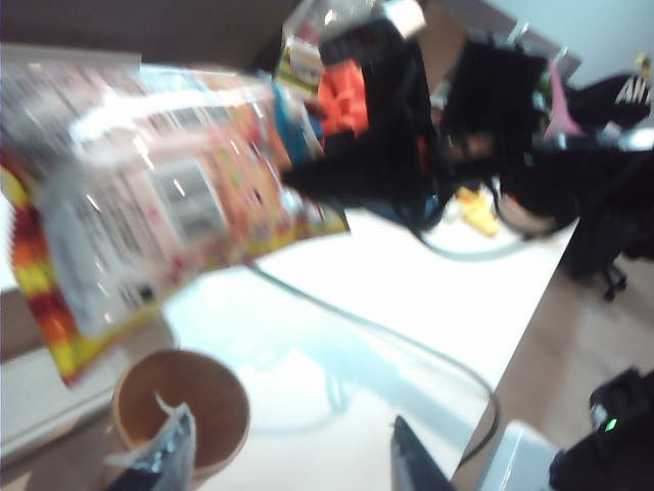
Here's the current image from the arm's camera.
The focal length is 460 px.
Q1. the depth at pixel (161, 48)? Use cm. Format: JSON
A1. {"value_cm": 73.1}

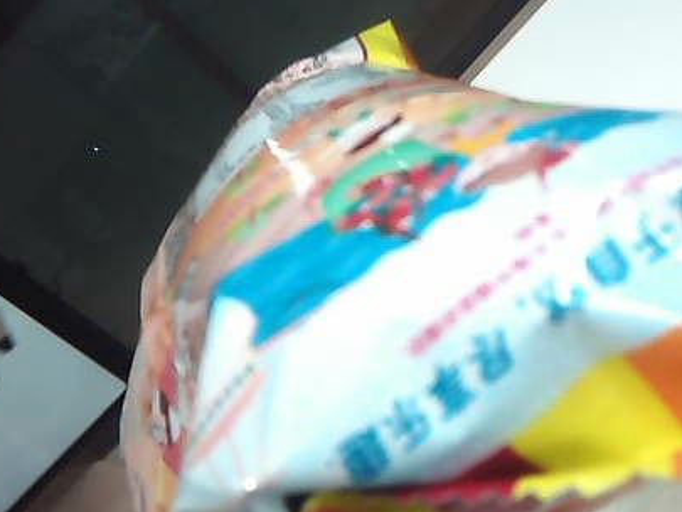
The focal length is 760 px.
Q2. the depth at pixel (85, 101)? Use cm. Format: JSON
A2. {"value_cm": 283.0}

